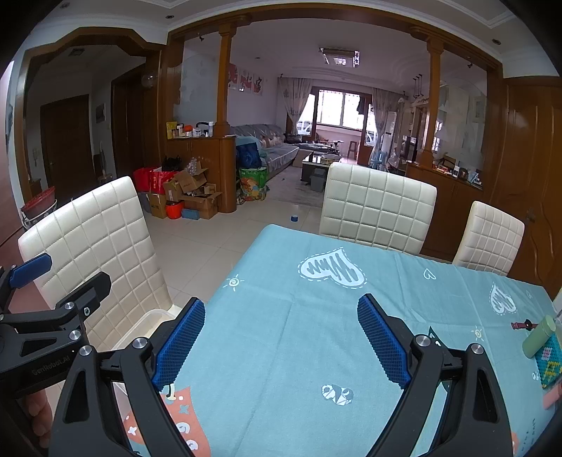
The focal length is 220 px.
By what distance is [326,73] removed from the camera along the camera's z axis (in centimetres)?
412.3

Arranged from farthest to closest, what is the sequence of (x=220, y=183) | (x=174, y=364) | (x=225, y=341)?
(x=220, y=183) → (x=225, y=341) → (x=174, y=364)

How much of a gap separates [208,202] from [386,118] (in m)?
5.024

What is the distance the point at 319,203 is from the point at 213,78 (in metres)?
2.105

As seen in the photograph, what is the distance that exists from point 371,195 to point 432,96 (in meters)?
1.630

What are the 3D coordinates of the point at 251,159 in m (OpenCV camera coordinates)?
(-0.385, -1.031, 2.671)

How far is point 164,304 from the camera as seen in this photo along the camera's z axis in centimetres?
68.7

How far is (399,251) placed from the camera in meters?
0.697

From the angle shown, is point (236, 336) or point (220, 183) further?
point (220, 183)

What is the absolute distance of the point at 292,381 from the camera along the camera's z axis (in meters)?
0.276

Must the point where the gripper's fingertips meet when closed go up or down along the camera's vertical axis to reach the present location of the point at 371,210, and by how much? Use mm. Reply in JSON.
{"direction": "up", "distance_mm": 133}

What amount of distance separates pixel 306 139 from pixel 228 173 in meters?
4.125

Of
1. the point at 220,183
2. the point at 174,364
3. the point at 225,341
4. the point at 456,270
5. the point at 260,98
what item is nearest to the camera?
the point at 174,364

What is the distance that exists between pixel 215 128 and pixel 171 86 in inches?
35.53

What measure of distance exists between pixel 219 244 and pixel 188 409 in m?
1.749

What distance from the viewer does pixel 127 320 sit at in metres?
0.520

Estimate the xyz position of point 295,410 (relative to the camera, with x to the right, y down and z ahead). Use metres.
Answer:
(0.020, 0.242, 0.235)

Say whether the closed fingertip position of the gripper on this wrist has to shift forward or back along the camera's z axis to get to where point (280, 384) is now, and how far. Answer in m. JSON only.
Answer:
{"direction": "forward", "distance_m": 0.142}

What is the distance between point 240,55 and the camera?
9.577 ft

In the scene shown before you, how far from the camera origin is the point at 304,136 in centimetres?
554.4

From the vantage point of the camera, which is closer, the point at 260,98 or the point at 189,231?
the point at 189,231

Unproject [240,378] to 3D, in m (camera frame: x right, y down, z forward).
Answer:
(-0.061, 0.211, 0.275)

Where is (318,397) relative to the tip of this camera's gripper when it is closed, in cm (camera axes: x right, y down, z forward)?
(5.4, 19.7, 12.3)

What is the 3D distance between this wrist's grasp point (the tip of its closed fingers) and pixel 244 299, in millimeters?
307

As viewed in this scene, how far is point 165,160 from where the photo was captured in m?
2.079

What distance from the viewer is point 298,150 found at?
467.0cm
